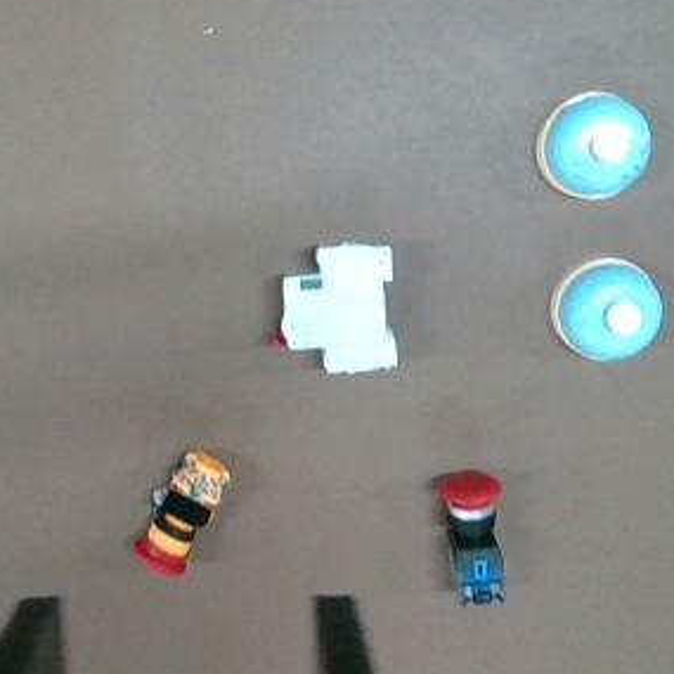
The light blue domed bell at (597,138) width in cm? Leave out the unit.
6.3

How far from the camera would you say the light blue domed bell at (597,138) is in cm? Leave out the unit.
52.7

